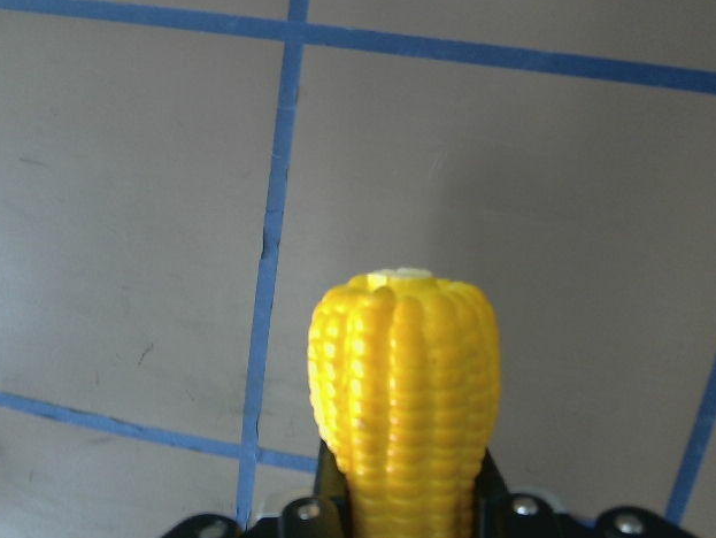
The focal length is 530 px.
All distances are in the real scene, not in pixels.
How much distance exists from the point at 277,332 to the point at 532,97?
0.182 m

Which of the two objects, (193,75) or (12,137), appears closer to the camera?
(193,75)

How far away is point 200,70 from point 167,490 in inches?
9.90

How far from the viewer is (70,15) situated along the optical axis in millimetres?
283

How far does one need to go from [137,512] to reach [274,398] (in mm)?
127

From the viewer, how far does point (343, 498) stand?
0.122m

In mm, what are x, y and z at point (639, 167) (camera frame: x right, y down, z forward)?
(135, -49, 254)

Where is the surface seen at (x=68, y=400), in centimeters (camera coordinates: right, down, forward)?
(-18.1, 8.2, 33.2)

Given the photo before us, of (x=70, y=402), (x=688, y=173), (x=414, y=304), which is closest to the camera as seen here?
(x=414, y=304)

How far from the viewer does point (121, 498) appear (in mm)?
340

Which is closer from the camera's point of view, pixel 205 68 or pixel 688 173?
pixel 688 173

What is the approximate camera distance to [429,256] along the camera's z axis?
0.915ft

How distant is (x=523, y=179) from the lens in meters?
0.264

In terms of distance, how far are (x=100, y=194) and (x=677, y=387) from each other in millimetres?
328

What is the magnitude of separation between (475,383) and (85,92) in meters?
0.271

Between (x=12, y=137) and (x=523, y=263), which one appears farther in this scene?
(x=12, y=137)

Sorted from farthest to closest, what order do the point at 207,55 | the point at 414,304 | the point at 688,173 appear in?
the point at 207,55
the point at 688,173
the point at 414,304

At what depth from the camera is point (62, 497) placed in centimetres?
34.8

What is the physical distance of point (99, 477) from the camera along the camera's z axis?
34.0cm

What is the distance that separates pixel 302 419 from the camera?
309 millimetres

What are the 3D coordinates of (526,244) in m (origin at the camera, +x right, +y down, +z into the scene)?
(0.086, -0.013, 0.270)

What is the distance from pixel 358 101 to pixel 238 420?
7.64 inches

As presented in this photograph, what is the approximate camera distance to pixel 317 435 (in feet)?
1.014
